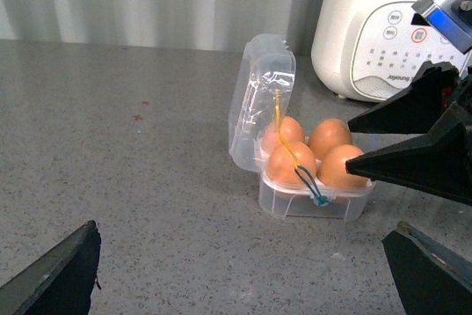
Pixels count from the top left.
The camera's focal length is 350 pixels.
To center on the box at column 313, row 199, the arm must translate right.
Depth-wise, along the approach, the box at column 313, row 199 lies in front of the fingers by 6.3 inches.
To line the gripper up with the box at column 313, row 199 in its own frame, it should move 3.0 inches right and 4.2 inches down.
